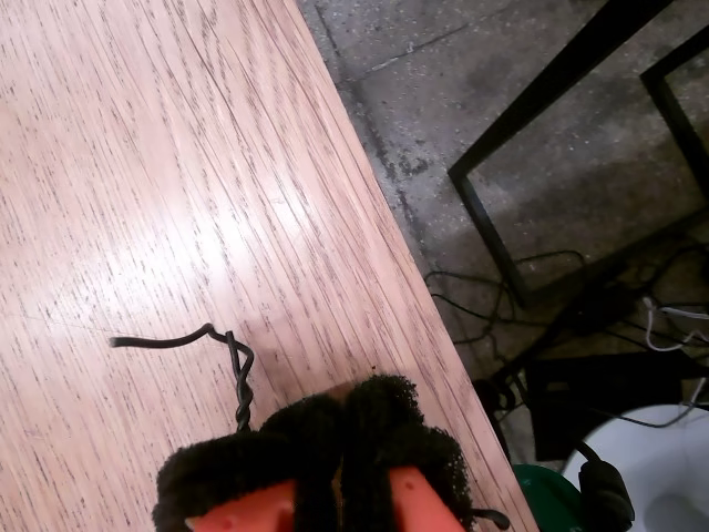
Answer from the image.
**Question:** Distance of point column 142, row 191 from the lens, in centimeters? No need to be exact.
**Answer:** 10

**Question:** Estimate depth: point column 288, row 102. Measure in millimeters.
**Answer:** 101

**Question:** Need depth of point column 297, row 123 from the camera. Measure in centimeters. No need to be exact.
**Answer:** 10

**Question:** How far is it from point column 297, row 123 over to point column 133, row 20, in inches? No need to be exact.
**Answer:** 2

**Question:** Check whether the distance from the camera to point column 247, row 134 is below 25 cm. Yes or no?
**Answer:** Yes

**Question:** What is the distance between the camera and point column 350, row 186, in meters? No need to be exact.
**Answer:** 0.10

